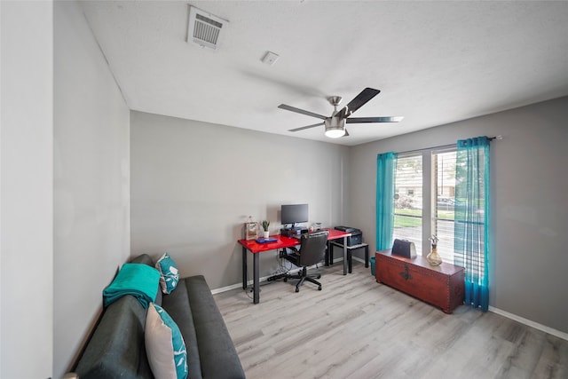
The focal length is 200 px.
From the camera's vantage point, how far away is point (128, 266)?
187 cm

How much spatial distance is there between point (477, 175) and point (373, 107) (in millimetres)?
1646

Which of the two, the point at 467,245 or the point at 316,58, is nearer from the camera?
the point at 316,58

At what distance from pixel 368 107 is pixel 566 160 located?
2.02 m

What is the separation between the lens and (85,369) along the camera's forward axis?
0.87 m

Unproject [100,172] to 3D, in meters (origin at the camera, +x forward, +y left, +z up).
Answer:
(1.39, 1.25, 0.12)

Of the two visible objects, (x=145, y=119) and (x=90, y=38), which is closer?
(x=90, y=38)

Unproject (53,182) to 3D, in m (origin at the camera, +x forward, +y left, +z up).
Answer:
(0.81, 0.92, 0.03)

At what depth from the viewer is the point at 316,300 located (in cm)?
278

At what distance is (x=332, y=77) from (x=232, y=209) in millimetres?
2220

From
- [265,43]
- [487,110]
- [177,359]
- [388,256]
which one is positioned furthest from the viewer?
[388,256]

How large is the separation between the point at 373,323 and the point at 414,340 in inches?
15.8

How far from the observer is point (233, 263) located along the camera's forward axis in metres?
3.11

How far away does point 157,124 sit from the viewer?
260 centimetres

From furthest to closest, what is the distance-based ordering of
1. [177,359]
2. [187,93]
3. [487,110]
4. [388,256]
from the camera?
[388,256]
[487,110]
[187,93]
[177,359]

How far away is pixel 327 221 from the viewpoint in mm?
4195

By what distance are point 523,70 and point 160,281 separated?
3858 mm

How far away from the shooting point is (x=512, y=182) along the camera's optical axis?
2.39m

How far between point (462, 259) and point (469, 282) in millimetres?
285

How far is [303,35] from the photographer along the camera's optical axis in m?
1.28

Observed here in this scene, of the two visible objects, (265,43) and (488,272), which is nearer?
(265,43)

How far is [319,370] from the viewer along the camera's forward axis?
1.72 m

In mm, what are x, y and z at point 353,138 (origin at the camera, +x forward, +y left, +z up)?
(3734, -1278, 944)
